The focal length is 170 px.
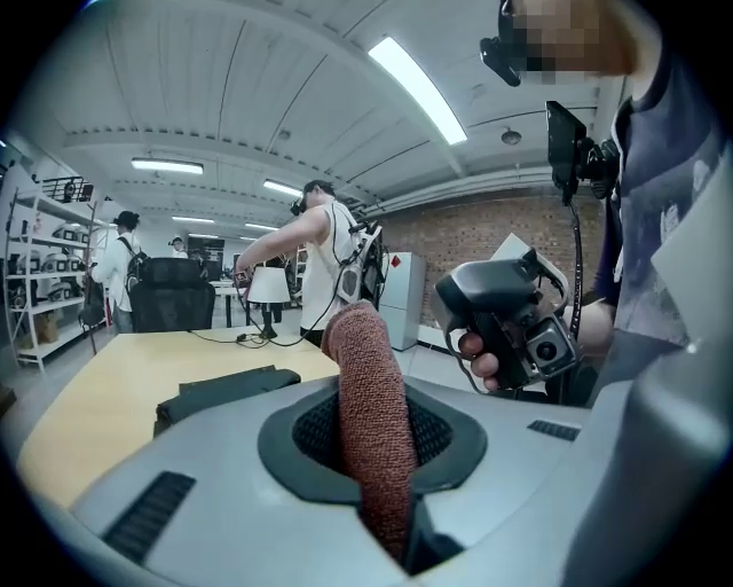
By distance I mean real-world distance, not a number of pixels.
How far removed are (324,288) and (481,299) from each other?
76.6cm

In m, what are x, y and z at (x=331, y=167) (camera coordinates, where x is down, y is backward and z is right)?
(-2.047, -2.494, -0.590)

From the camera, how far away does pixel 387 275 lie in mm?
2674

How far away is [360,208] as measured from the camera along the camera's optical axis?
352.2cm

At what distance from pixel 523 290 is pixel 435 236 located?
9.690ft

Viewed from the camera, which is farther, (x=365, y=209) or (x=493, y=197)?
(x=365, y=209)

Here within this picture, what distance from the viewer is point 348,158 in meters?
2.265

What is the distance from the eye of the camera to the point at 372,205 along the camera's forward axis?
3359 millimetres

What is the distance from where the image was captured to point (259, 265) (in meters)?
0.793

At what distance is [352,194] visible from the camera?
301.6 cm

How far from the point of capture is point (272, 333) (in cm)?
82.0

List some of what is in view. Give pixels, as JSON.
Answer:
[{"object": "backpack", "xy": [219, 393]}, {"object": "cloth", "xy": [369, 414]}]

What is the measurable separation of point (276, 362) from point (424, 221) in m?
3.048

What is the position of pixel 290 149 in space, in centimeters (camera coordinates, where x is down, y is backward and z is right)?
(-205.3, -197.6, -111.2)

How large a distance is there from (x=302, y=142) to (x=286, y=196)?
1.880 metres

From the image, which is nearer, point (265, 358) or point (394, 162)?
point (265, 358)

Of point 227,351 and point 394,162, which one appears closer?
point 227,351

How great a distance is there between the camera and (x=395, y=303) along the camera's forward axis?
254.7cm
